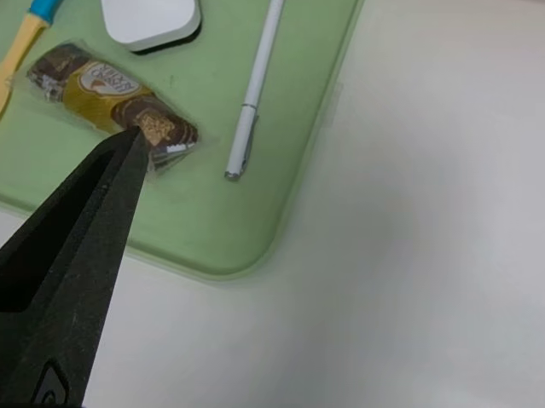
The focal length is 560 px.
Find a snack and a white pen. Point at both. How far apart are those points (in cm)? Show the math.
Snack: at (78, 80), depth ≈ 33.2 cm
White pen: at (248, 116), depth ≈ 34.0 cm
Gap in the image plane ≈ 10.4 cm
Depth gap = 34.0 − 33.2 = 0.8 cm
Total distance = √(gap in the image plane² + depth gap²) = √(10.4² + 0.8²) = 10.4 cm
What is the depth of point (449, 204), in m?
0.31
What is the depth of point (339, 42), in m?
0.35
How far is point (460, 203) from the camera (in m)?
0.31
